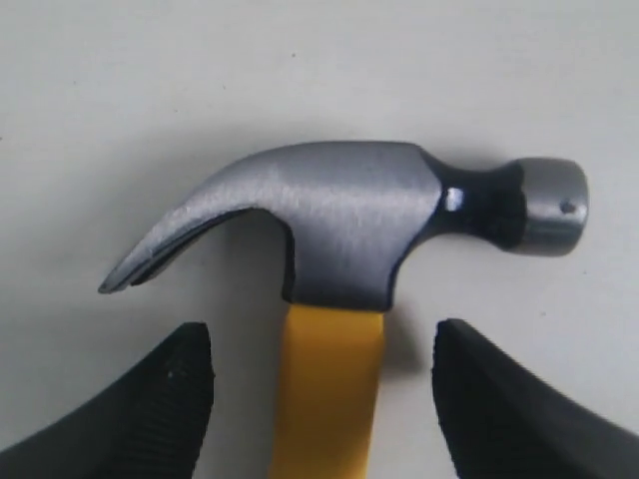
How far off is the hammer at pixel (x=349, y=216) from whoever took this picture, in centimetres?
Roughly 10.3 cm.
Depth estimate for the surface at (x=101, y=63), please. Use centimetres.
The surface at (x=101, y=63) sits about 13.7 cm away.
How much distance separates the camera from the surface at (x=156, y=178), in centimetres?
Somewhere near 13.7 cm.
Tell me how far it is between the surface at (x=275, y=75) and the hammer at pixel (x=349, y=216). Use centimetres.
Approximately 5.2 cm.
